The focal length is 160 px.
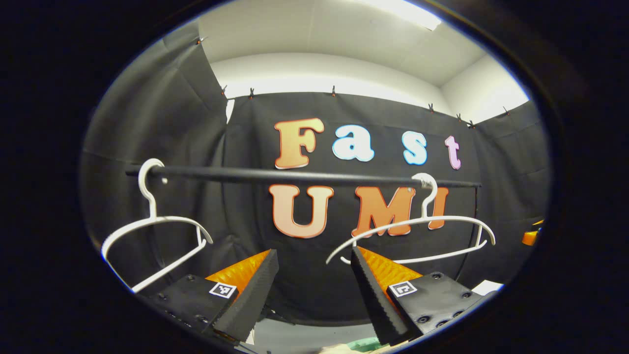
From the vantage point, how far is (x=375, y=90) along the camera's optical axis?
3.082 feet

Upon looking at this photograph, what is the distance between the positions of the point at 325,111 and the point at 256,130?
0.438 meters

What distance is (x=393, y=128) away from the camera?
82.7cm

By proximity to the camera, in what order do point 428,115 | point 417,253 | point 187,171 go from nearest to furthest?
point 187,171, point 417,253, point 428,115

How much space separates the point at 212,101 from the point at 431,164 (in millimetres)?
1349

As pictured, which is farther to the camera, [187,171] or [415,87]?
[415,87]

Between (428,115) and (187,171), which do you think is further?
(428,115)

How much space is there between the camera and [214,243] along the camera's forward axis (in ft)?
2.008

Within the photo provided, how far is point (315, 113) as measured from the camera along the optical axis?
2.878ft

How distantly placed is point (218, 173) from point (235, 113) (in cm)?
95.0

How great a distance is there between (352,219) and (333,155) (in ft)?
1.259

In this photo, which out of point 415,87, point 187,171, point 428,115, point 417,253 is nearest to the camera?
point 187,171

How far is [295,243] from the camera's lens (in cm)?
75.5

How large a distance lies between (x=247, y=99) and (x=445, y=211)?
1522 mm

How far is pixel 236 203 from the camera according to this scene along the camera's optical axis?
755 mm

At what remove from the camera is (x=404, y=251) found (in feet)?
2.254

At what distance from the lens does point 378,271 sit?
9.2 cm

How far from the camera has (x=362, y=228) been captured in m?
0.725

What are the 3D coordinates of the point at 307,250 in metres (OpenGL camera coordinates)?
(-0.035, -0.421, -0.749)

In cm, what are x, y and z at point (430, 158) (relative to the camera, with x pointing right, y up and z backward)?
(71.3, 14.4, -76.1)

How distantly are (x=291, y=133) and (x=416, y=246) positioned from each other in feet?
3.374

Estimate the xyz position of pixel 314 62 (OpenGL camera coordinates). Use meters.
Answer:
(0.006, 1.200, -1.043)
